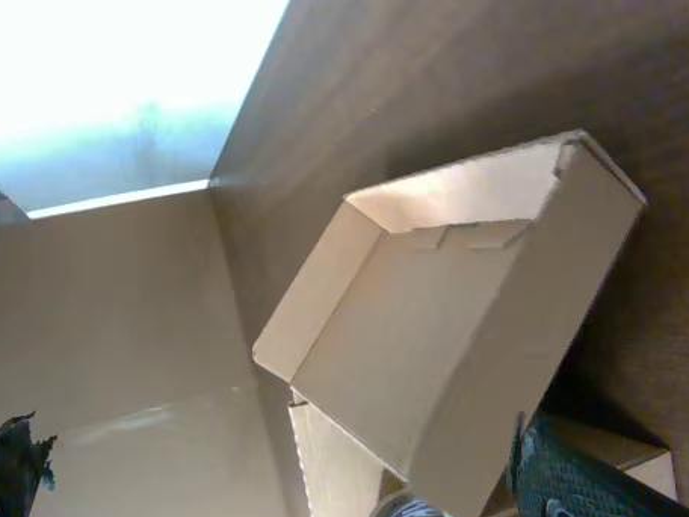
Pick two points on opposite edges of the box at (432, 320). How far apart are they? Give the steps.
Actual size ~ 15.7 cm
Edges: (360, 440), (542, 139)
Size in pixels = sqrt((542 - 360)**2 + (440 - 139)**2) = 352 px
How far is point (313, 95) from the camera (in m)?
0.442
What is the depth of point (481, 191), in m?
0.237
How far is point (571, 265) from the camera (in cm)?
17.1
